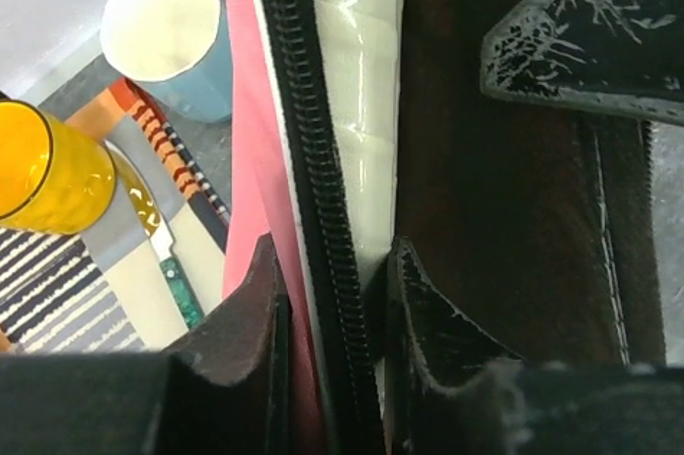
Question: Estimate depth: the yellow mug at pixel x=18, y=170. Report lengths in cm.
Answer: 42.0

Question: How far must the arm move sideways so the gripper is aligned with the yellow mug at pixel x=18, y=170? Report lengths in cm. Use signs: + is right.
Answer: -25.0

